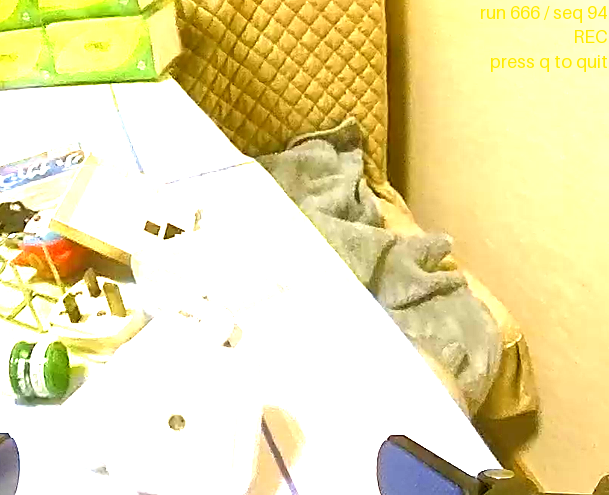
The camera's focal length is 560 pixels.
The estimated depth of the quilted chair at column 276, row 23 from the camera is 81.9 centimeters.
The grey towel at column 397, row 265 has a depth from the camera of 76.4 centimeters.
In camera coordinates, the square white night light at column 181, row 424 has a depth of 22.1 centimeters.
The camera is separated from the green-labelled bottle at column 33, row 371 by 25.6 centimeters.
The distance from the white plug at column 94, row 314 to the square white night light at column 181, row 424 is 10.9 centimeters.
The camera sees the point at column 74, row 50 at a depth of 59.7 centimeters.
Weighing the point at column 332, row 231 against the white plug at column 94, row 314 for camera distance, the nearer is the white plug at column 94, row 314.
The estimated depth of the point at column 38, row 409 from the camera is 26.8 centimeters.
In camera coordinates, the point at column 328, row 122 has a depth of 93.2 centimeters.
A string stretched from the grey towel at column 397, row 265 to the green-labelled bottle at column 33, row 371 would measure 57.2 centimeters.
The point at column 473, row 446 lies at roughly 25.4 centimeters from the camera.
